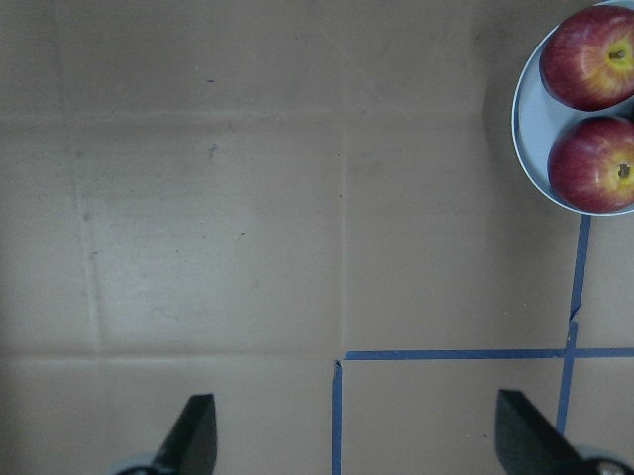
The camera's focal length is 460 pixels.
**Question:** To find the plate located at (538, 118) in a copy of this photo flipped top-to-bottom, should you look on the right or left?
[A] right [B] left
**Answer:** A

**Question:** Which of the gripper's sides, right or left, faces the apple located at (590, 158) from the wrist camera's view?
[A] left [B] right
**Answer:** B

